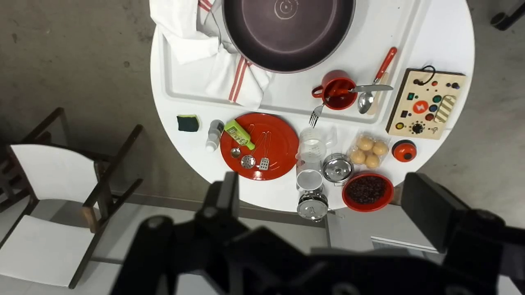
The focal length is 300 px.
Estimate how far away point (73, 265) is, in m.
1.500
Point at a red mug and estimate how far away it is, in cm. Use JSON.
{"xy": [338, 82], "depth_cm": 78.1}
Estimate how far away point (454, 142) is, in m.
1.678
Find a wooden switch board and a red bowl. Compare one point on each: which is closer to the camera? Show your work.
Wooden switch board: pixel (427, 102), depth ≈ 81.9 cm
Red bowl: pixel (367, 177), depth ≈ 93.5 cm
Comparison: 81.9 < 93.5
Closer to the camera: wooden switch board
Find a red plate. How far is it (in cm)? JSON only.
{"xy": [275, 164], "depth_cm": 98.2}
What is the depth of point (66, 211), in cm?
202.6
